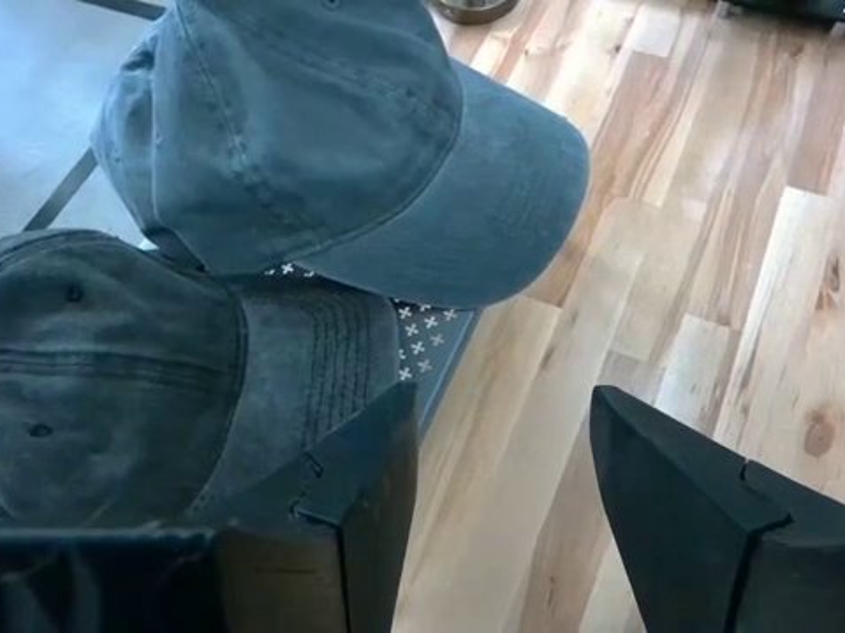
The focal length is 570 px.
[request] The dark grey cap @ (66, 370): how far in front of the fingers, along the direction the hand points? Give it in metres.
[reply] 0.119 metres
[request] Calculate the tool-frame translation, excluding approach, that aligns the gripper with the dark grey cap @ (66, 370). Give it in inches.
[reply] left: 6.9 inches / down: 1.8 inches
